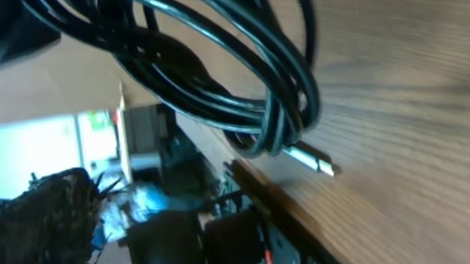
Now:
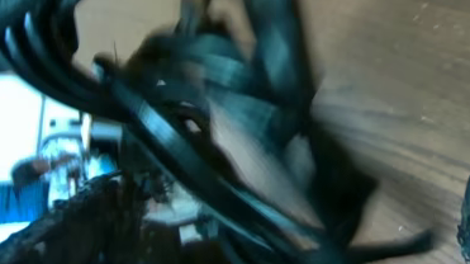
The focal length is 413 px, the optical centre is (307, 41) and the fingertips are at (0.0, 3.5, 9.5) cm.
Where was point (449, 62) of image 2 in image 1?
[371, 3]
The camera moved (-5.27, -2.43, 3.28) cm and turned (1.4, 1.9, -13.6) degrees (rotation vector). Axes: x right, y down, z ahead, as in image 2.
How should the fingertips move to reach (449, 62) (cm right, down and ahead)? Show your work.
Same point in image 1: (371, 3)
Lens distortion: small
Corrected for the turn = (371, 3) rotated by (-1.4, -1.9, 13.6) degrees = (363, 28)
Shift in x = 363 − 449 = -86 px
Pixels from centre = 363 − 307 = 56 px
Depth = (focal length × move right − pixels from centre × move ahead) ÷ shift = (413 × (-5.27) − 56 × 3.28) ÷ (-86) = (-2176.51 − 183.68) ÷ (-86) = -2360.19 ÷ (-86) = 27.4 cm
Right of the camera = (x − centre x) × depth ÷ focal length = (449 − 307) × 27.4 ÷ 413 = 9.4 cm
Down from the camera = (y − centre y) × depth ÷ focal length = (62 − 41) × 27.4 ÷ 413 = 1.4 cm
Offset = (right, down, depth) − fingertips = (9.4, 1.4, 27.4) − (0.0, 3.5, 9.5) = (9.4, -2.1, 17.9) cm
Between the fingers? no
